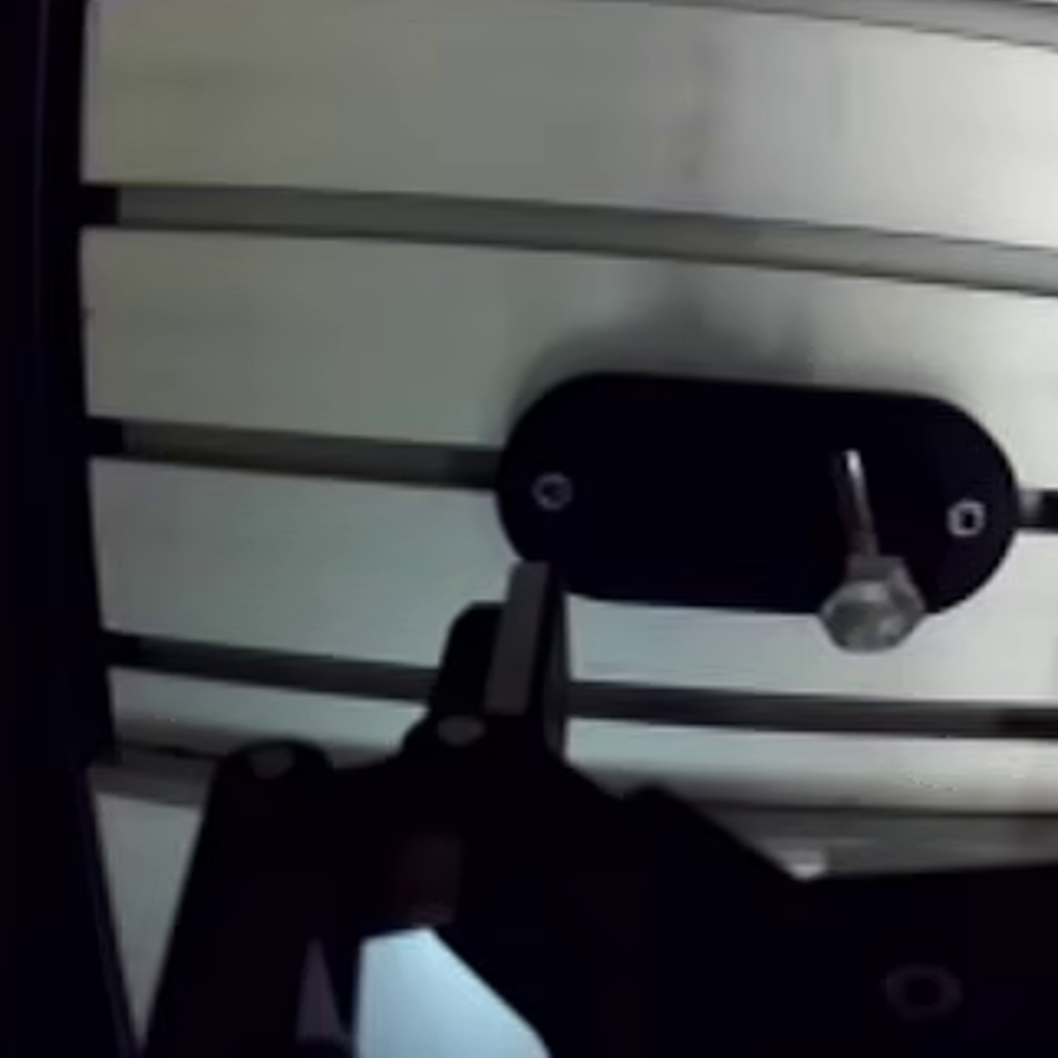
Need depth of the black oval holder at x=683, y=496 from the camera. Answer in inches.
Roughly 9.4 in from the viewpoint.
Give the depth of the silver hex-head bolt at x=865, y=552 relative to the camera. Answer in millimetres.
About 217 mm from the camera.
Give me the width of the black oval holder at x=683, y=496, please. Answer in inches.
It measures about 1.7 in.
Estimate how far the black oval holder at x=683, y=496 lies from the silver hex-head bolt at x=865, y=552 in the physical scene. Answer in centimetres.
Somewhere around 3.8 cm.
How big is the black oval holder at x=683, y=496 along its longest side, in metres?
close to 0.103 m
